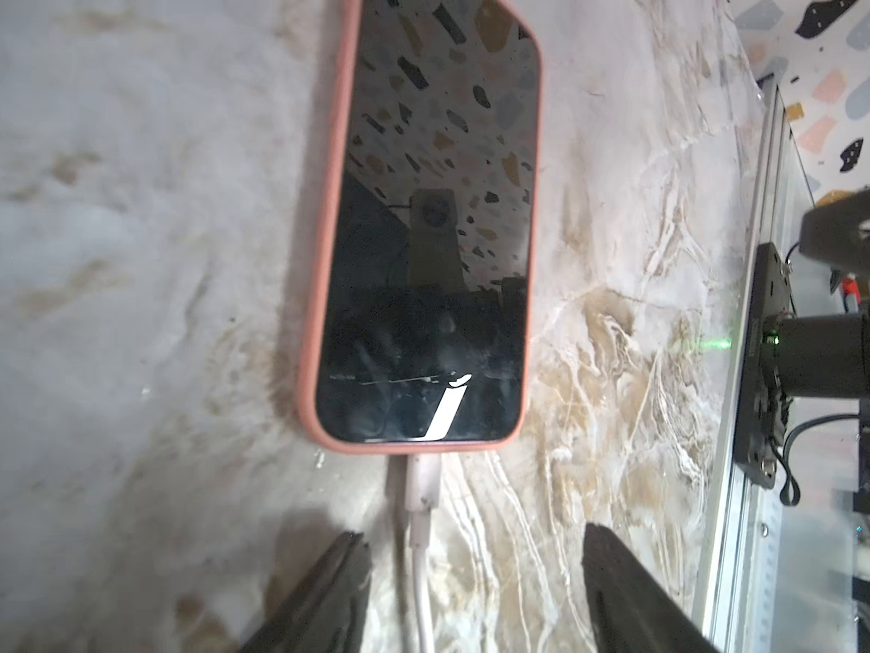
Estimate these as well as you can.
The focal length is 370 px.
how to center the jaws on the pink-cased phone? left or right, up or down, how much
Roughly is fine.
Answer:
Left by 4 cm and up by 4 cm.
How far does the pink-cased phone lie from the point of view of this shot? Roughly is fine.
Answer:
9 cm.
